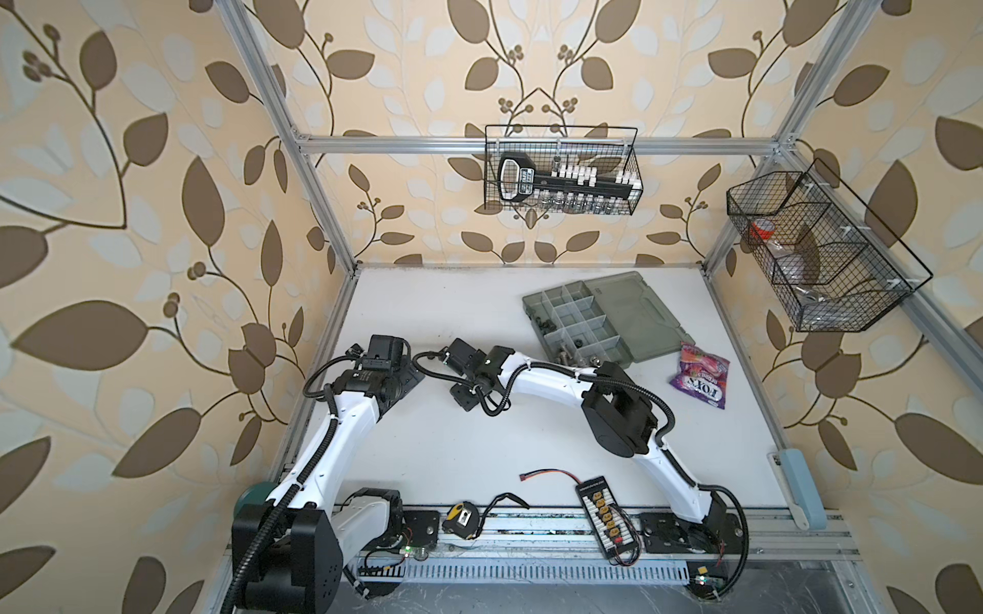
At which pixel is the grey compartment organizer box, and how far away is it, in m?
(621, 314), 1.090 m
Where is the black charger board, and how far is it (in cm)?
(595, 494), 77.9 cm
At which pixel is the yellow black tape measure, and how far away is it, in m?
(462, 513), 0.750 m
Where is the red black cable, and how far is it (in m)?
(527, 474), 0.827 m
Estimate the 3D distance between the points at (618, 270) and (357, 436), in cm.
94.7
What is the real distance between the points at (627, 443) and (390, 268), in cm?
92.9
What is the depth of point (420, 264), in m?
1.270
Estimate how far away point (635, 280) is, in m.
1.186
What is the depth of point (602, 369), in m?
0.589
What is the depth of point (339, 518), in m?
0.549
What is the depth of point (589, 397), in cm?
57.0
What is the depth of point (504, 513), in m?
0.786
